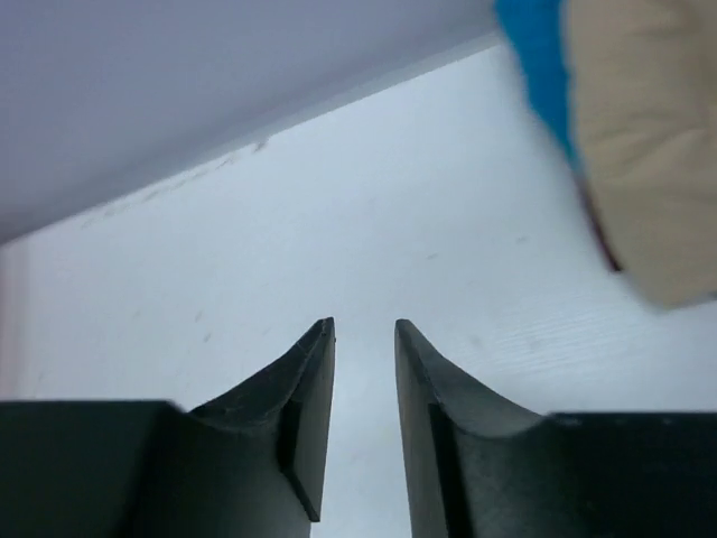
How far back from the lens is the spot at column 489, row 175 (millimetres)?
381 mm
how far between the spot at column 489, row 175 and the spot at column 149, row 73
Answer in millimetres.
313 mm
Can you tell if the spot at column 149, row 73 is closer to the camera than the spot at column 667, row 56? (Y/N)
N
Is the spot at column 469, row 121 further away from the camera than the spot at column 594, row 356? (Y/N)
Y
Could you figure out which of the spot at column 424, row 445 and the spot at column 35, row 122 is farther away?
the spot at column 35, row 122
